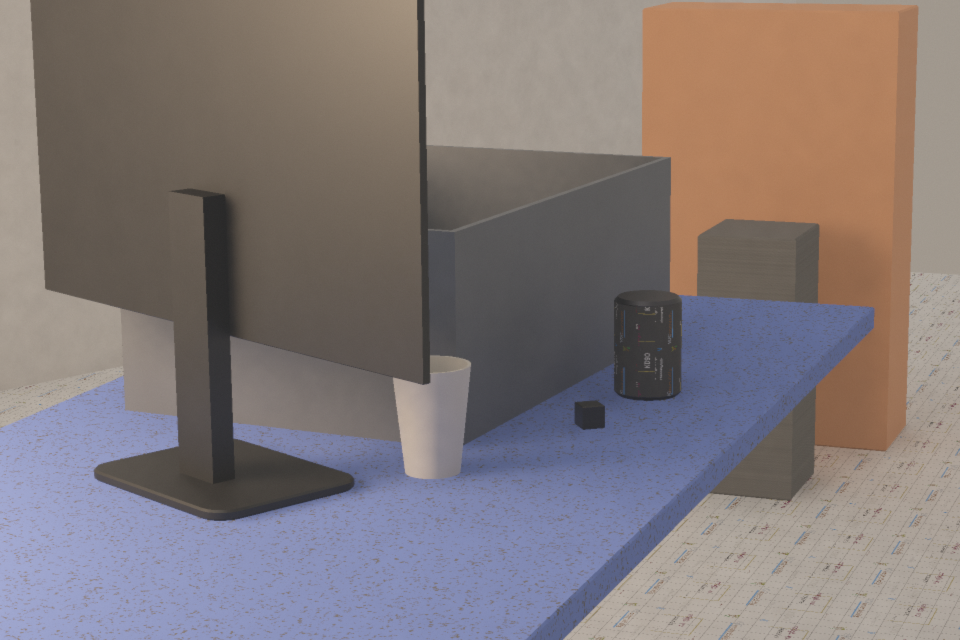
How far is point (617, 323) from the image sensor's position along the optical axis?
2.369m

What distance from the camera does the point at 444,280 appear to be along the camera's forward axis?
2.152 m

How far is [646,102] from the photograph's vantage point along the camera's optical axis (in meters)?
4.744

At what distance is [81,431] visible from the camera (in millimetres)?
2264

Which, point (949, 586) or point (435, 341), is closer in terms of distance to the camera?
point (435, 341)

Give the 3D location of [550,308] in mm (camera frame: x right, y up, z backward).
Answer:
(77, 13, -2366)

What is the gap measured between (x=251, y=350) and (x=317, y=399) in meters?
0.090

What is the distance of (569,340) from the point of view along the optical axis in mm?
2421

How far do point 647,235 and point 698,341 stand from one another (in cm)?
15.1

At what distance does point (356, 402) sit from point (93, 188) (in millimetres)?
341

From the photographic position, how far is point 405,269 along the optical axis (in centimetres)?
181.7

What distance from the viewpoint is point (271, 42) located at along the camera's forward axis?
190.8 centimetres

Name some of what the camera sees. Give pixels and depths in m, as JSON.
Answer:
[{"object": "can", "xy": [647, 345], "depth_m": 2.351}, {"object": "cup", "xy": [434, 419], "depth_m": 2.055}]

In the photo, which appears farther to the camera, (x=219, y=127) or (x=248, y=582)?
(x=219, y=127)

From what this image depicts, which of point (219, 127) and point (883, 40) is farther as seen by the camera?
point (883, 40)

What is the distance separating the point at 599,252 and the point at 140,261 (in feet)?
1.946

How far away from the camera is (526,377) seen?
2322 mm

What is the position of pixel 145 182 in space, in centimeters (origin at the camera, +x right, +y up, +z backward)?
(-32.1, 13.2, -208.8)
